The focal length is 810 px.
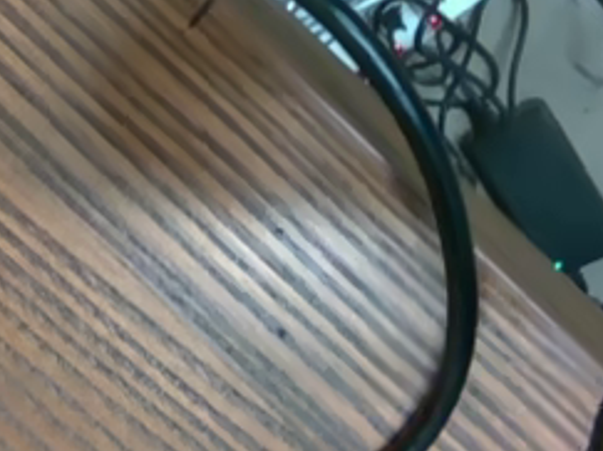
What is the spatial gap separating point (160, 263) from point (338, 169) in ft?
0.130

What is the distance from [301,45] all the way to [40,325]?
0.080 meters

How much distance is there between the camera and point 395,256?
144 millimetres

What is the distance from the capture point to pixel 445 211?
13.5 cm

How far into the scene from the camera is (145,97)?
14.1 cm

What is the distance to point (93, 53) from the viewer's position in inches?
5.49

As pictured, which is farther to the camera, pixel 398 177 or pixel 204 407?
pixel 204 407

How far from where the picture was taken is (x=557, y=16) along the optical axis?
855 mm

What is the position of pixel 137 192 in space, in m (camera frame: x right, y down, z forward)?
(-0.031, -0.006, 0.148)

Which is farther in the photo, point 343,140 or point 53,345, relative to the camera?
point 53,345

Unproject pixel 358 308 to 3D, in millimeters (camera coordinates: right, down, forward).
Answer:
(10, 15, 149)

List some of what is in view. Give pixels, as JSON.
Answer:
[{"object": "power adapter", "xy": [544, 177]}]

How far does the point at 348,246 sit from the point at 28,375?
7.6 cm

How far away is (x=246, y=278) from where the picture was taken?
0.151 metres

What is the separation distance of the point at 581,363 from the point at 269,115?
6.7 centimetres

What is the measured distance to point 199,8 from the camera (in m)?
0.132

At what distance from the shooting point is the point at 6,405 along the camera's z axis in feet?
0.572
